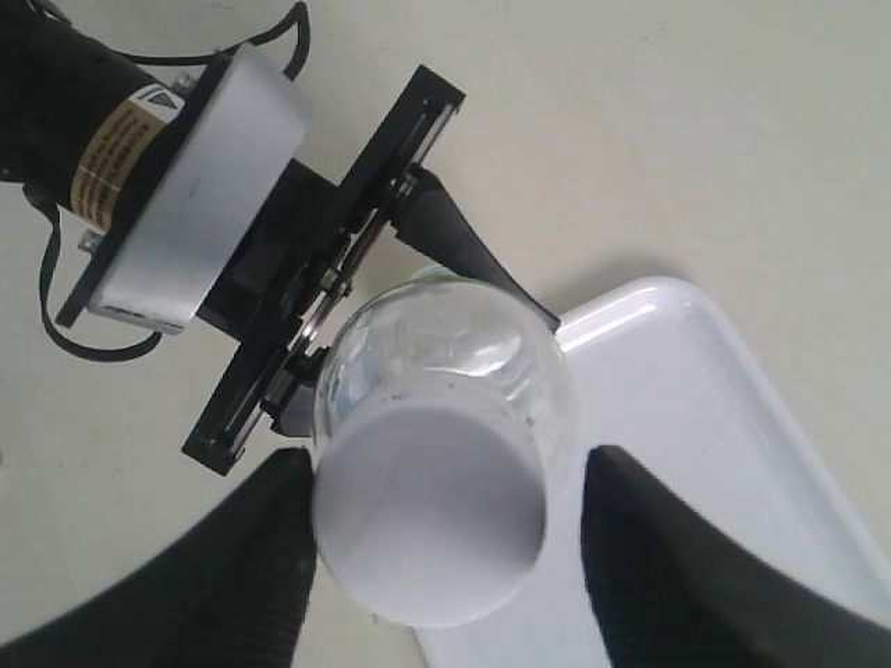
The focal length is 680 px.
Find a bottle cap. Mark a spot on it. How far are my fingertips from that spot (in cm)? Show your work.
Where the fingertips would meet: at (452, 501), depth: about 12.0 cm
Bottle cap: at (429, 517), depth: about 10.2 cm
Ahead = object depth - fingertip depth = 10.2 - 12.0 = -1.8 cm
Right of the fingertips: about -0.4 cm
Down from the fingertips: about -0.3 cm
Distance = sqrt(ahead^2 + right^2 + down^2) = sqrt((-1.8)^2 + (-0.4)^2 + (-0.3)^2) = 1.9 cm
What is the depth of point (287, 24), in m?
0.431
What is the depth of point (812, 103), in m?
0.364
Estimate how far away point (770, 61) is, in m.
0.374
